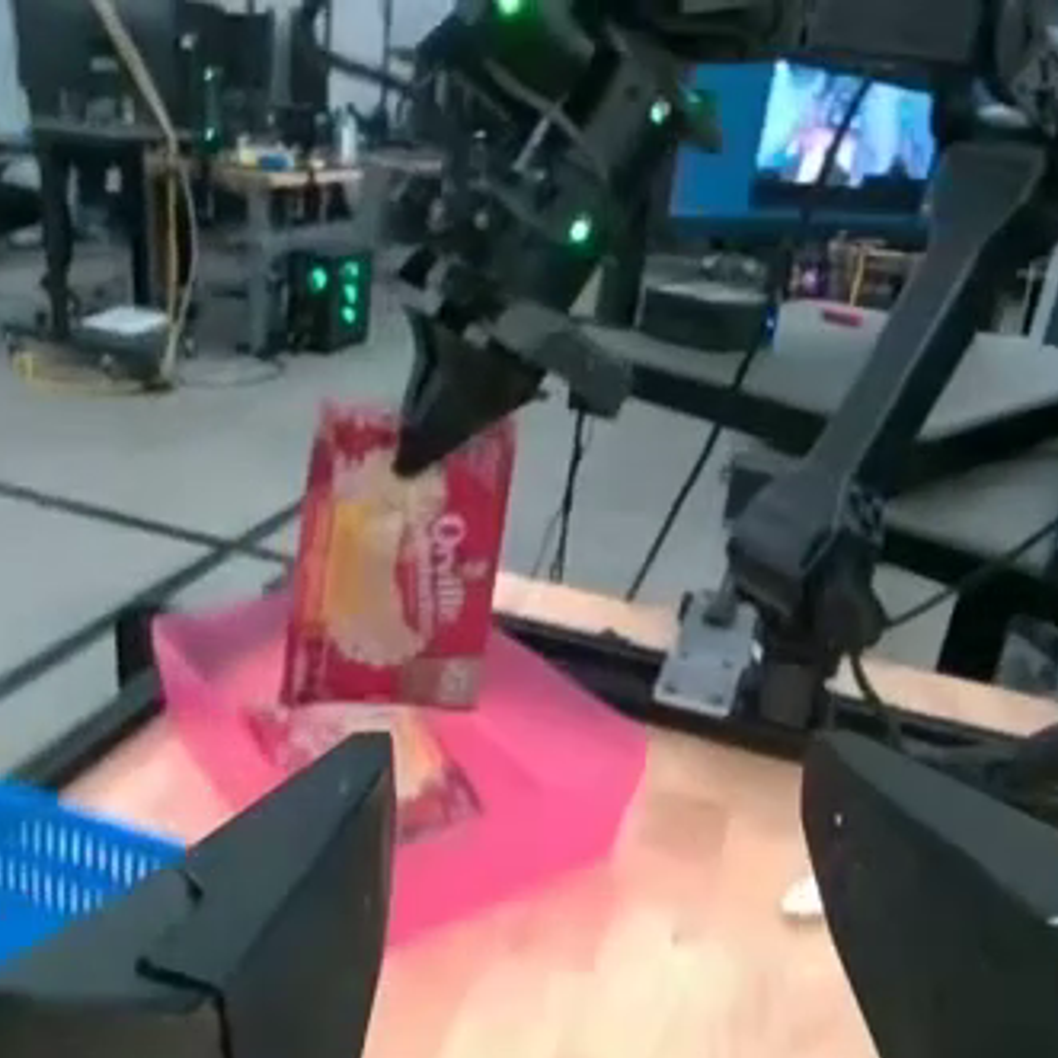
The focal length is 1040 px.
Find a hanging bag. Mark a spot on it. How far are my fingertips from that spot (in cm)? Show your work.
Where the fingertips would meet: pixel (596, 766), depth ~ 11.0 cm
Hanging bag: pixel (413, 576), depth ~ 50.3 cm
Forward = object depth - fingertip depth = 50.3 - 11.0 = 39.3 cm
Right of the fingertips ~ -5.2 cm
Down from the fingertips ~ -2.3 cm
Distance = sqrt(forward**2 + right**2 + down**2) = sqrt(39.3**2 + (-5.2)**2 + (-2.3)**2) = 39.7 cm
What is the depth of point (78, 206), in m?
4.496
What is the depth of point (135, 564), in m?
2.683
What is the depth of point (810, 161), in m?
1.093
